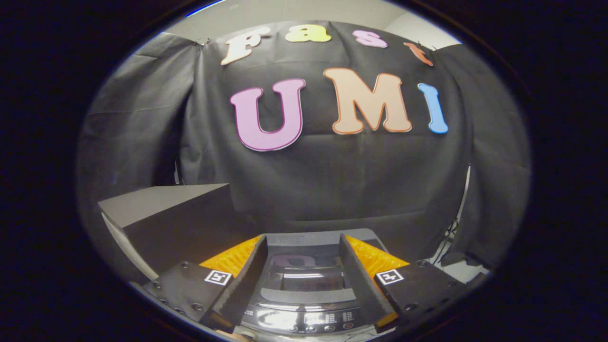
How far into the scene is the black cloth wall at <361, 180>, counting from the camera?
=> ~21.2in
In this picture, how far from the camera is the spot at <359, 249>?
=> ~4.5in
Give me the range from the camera to the spot at <251, 126>.
=> ~20.5in
Tell me if the small square black-and-white marker at <218, 277> is nearer to the camera than 5in. (yes/no)
=> yes
